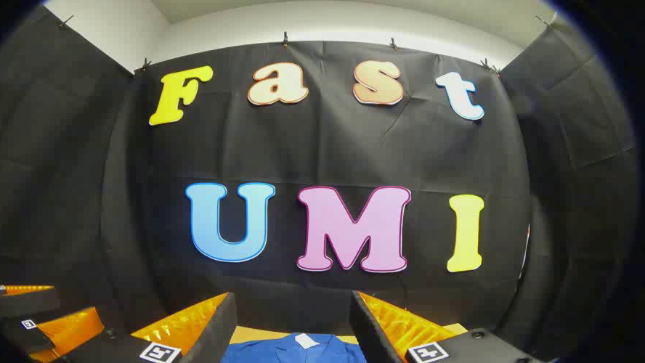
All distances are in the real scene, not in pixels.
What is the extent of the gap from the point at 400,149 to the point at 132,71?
134.2cm

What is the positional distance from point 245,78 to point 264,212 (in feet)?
2.095

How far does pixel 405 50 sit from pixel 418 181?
758mm

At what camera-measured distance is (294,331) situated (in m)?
0.704

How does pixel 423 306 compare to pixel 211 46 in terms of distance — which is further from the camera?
pixel 211 46

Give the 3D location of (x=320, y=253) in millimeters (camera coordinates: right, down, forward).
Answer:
(-1, 271, 733)

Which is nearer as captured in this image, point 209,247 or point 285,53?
point 209,247

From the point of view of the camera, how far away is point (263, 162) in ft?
2.611

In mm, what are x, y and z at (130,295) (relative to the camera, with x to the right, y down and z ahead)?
(-762, 522, 577)

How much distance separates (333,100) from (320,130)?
158 millimetres

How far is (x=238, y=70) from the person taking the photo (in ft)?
2.812

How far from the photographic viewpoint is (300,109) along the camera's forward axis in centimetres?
83.9

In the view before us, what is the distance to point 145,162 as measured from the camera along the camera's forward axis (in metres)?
0.756

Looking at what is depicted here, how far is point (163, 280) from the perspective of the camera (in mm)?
698

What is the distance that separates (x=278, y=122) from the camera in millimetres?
826

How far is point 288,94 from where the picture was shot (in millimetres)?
852

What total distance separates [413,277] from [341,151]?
0.573 meters

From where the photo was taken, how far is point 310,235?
745 mm

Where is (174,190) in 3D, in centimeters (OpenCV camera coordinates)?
(-55.8, 3.3, 74.9)

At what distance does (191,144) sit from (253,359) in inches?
36.43

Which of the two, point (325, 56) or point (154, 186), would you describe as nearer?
point (154, 186)
